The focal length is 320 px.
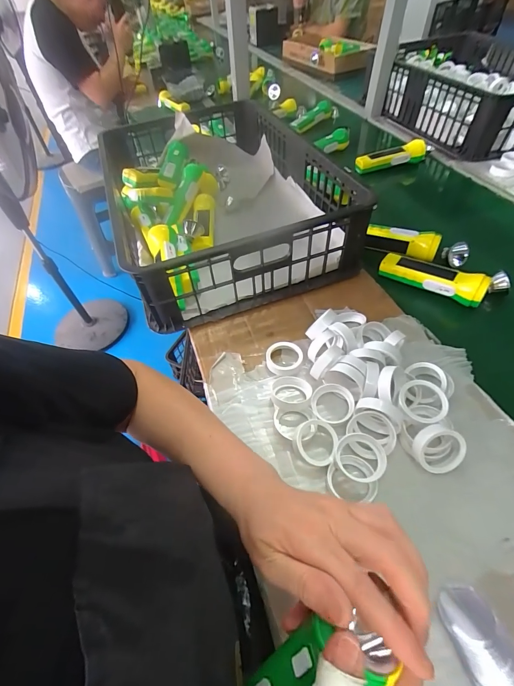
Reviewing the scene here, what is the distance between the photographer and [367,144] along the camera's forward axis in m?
1.103

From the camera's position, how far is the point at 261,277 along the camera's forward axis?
50.7 cm

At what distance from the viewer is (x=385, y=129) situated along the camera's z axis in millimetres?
1047

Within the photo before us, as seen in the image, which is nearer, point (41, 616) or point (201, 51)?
point (41, 616)

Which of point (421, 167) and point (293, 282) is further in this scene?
point (421, 167)

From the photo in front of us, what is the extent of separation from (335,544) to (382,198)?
3.072ft

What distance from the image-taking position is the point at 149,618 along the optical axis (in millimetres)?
171

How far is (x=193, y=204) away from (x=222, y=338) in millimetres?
338

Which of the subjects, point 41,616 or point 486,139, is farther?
point 486,139

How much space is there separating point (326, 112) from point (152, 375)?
3.545 ft

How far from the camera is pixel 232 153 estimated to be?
2.907 ft

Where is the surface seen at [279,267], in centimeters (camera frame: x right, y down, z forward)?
(3.4, -11.9, 49.8)

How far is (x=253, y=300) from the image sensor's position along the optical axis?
0.539m

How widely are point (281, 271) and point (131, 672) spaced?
0.466 metres

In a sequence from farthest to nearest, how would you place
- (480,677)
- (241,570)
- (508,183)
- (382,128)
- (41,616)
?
(382,128), (508,183), (241,570), (480,677), (41,616)

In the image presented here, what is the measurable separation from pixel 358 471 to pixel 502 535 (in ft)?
0.473

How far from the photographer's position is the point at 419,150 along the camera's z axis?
2.710 ft

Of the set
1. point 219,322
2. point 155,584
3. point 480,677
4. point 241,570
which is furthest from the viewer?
point 219,322

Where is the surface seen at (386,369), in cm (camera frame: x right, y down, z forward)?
(15.9, 3.3, 39.5)

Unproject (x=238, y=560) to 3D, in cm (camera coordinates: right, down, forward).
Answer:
(-2.3, 26.2, 37.4)

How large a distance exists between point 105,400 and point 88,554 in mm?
132

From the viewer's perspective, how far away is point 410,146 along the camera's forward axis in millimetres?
824

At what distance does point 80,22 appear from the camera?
3.950 feet
